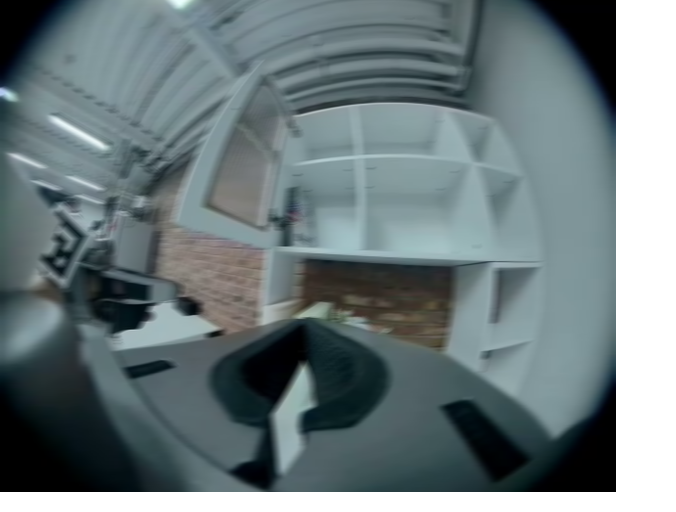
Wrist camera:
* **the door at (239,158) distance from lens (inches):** 12.6
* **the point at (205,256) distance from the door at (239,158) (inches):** 39.2
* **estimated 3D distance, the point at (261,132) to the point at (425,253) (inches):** 23.0
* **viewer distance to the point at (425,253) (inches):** 12.9
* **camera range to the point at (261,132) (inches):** 15.0
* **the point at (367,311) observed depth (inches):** 24.1
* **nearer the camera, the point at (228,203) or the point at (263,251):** point at (228,203)
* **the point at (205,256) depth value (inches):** 40.3
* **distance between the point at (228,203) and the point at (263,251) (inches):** 21.8
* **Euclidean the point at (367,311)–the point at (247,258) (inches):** 28.8
